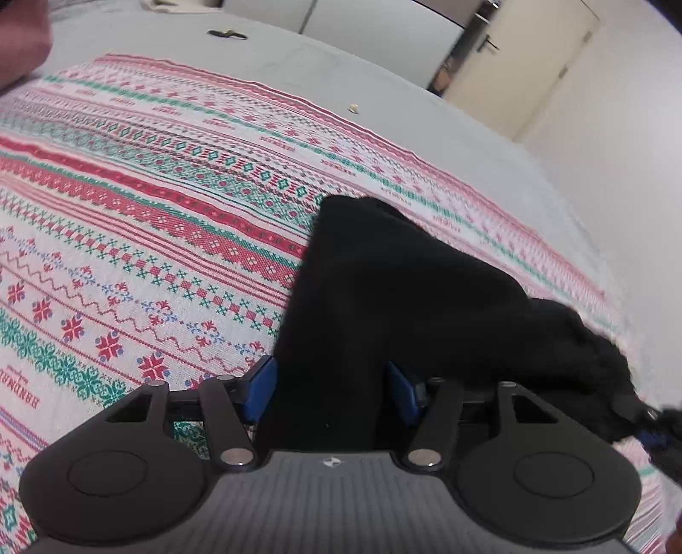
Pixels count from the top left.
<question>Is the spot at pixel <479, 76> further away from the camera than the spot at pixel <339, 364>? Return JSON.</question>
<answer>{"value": true}</answer>
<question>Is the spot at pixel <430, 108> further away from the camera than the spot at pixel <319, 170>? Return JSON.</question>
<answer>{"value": true}</answer>
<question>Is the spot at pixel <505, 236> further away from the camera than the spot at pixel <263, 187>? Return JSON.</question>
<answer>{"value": true}</answer>
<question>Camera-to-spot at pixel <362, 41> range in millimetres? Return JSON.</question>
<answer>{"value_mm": 1432}</answer>
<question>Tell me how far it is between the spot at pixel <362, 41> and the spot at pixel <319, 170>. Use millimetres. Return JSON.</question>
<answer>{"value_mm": 1761}</answer>
